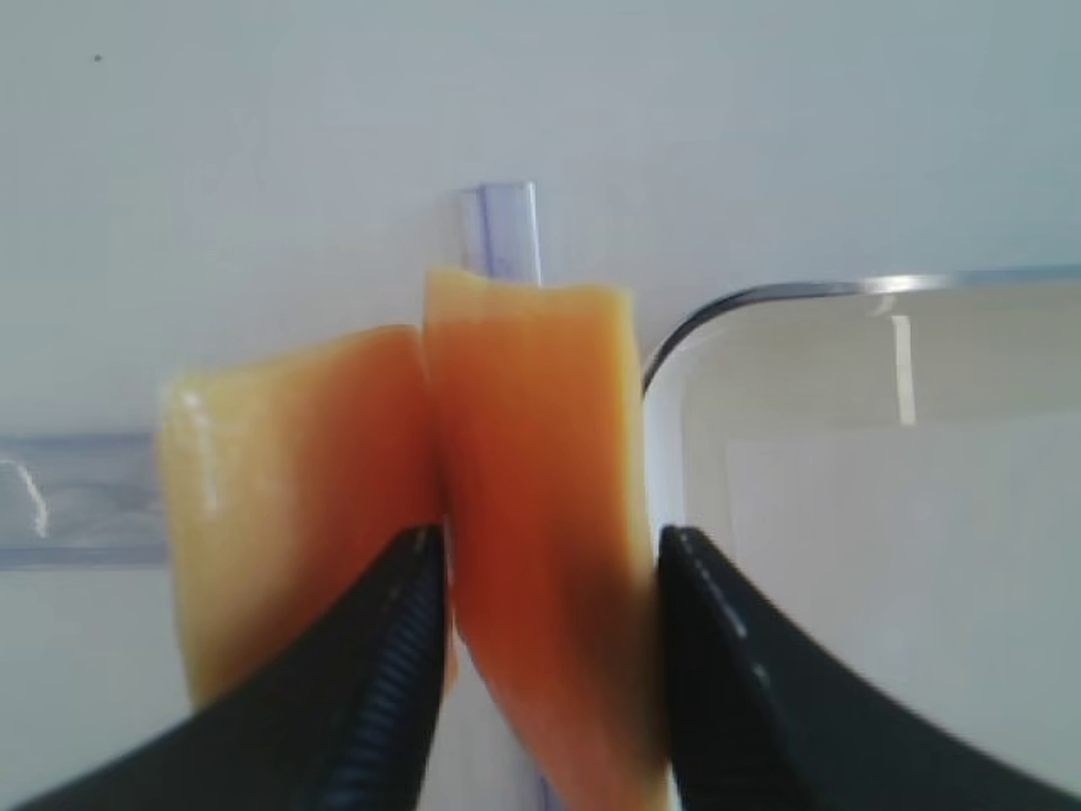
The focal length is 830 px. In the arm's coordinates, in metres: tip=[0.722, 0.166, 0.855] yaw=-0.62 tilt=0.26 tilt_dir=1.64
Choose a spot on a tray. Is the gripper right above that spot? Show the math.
Tray: at (880, 506)
Going straight down, the gripper lands at: (595, 440)
Gap right in the picture ≈ 0.062 m
Gap up in the picture ≈ -0.012 m
Picture right, in the arm's axes = (cos(yaw), sin(yaw)) = (cos(-0.62), sin(-0.62)) = (0.814, -0.581)
Picture up, in the arm's axes = (-sin(yaw), cos(yaw)) = (0.581, 0.814)
Move = gap right × picture right + gap up × picture up = 0.062 × (0.814, -0.581) + (-0.012) × (0.581, 0.814) = (0.043, -0.046) m
New position = tip + move = (0.722, 0.166) + (0.043, -0.046) = (0.765, 0.120) m
Length of the move = √(0.043² + (-0.046)²) = 0.063 m
Lined up (within 0.02 m)? 0.063 ≥ 0.02, so no
